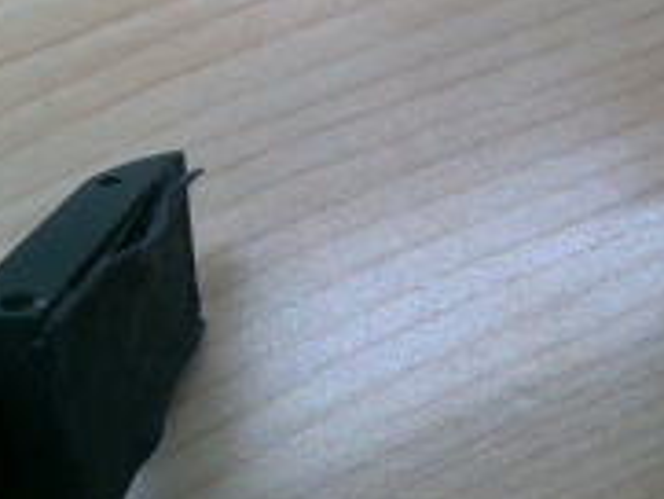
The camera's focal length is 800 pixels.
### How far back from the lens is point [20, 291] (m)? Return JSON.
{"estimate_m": 0.067}

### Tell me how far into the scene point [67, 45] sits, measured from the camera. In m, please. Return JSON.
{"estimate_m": 0.129}

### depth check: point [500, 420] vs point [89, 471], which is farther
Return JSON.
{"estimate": "point [500, 420]"}

